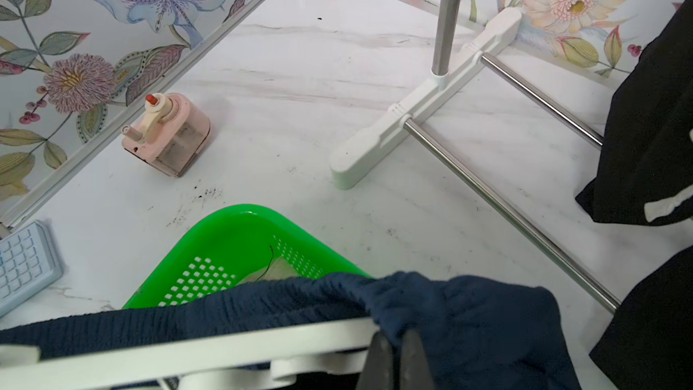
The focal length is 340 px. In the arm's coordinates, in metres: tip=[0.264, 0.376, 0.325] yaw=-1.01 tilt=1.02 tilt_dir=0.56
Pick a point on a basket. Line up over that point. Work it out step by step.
Basket: pixel (235, 241)
Where the gripper would land: (396, 379)
Error right in the picture ≈ -0.164 m
Error up in the picture ≈ 0.110 m
Picture right, in the arm's axes = (cos(yaw), sin(yaw)) = (cos(-1.01), sin(-1.01)) = (0.532, -0.847)
Picture up, in the arm's axes = (-sin(yaw), cos(yaw)) = (0.847, 0.532)
Move = error right × picture right + error up × picture up = -0.164 × (0.532, -0.847) + 0.110 × (0.847, 0.532) = (0.006, 0.197) m
New position = tip + move = (0.264, 0.376) + (0.006, 0.197) = (0.270, 0.573) m
Distance to move = √(0.006² + 0.197²) = 0.197 m
Lined up to begin with (within 0.02 m)? 0.197 ≥ 0.02, so no
